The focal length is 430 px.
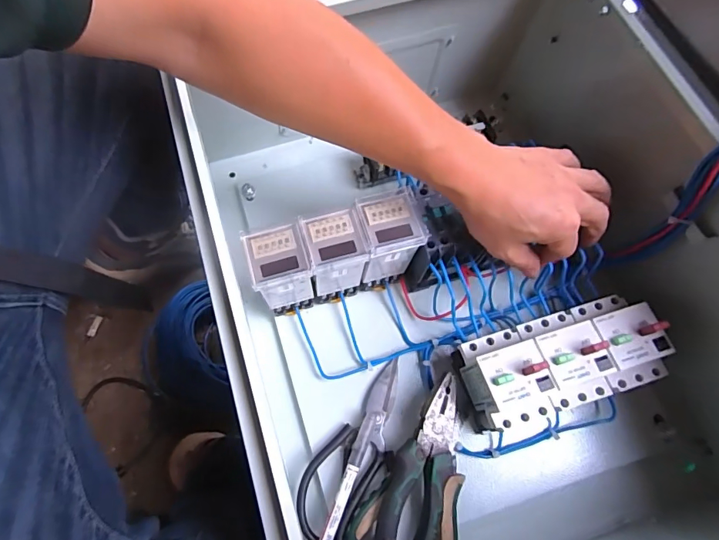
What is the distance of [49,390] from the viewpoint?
1.080 ft

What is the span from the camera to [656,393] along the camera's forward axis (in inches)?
17.87

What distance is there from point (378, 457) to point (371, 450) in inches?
0.46

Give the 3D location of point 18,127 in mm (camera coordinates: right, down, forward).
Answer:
(-294, -122, 347)

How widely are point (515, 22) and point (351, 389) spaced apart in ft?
1.42

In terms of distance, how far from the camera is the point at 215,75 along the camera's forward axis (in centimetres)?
26.7

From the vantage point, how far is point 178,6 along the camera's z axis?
0.741 feet

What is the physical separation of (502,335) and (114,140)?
0.40 m

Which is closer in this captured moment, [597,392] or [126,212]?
[597,392]

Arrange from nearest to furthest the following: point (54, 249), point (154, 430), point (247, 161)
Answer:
point (54, 249)
point (247, 161)
point (154, 430)

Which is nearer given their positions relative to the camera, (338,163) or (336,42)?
(336,42)

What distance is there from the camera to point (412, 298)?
1.558ft

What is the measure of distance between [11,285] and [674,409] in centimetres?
62.9

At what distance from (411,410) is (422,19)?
397mm

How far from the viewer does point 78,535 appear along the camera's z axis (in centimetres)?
25.4

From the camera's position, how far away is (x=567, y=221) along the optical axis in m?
0.35

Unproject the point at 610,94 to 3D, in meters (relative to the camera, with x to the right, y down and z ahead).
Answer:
(0.304, -0.214, 0.556)

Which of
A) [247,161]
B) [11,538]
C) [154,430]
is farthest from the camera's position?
[154,430]

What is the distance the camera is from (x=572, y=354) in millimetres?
387

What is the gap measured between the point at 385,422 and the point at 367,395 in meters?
0.03

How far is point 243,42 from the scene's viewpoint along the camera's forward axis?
0.25 m

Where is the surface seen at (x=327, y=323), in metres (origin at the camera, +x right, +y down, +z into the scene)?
(-0.036, 0.057, 0.459)

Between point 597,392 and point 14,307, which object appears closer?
point 14,307
